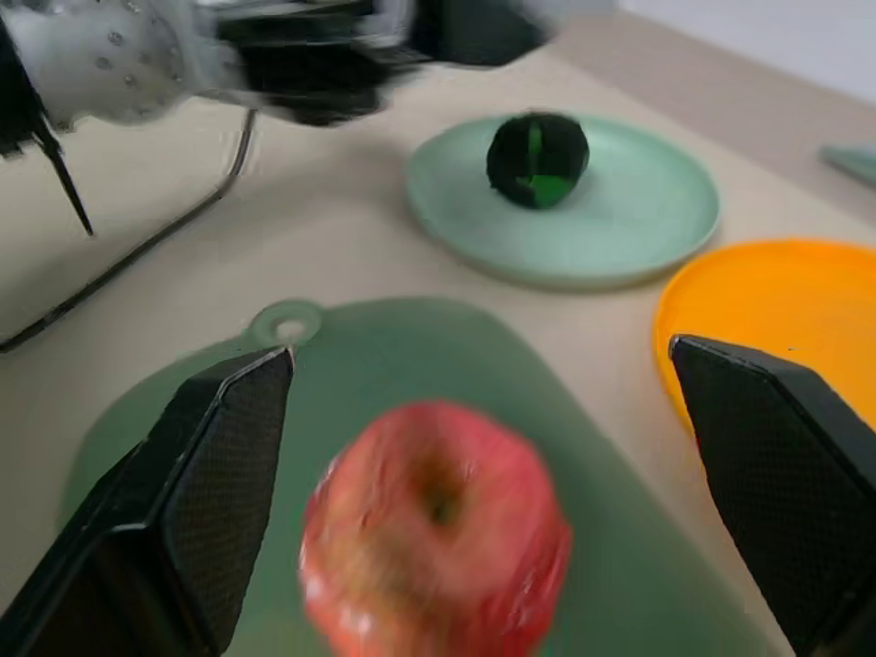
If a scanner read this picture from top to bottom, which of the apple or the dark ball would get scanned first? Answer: the dark ball
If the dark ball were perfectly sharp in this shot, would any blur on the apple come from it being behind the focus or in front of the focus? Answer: in front of the focus
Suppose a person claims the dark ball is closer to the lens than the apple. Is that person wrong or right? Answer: wrong
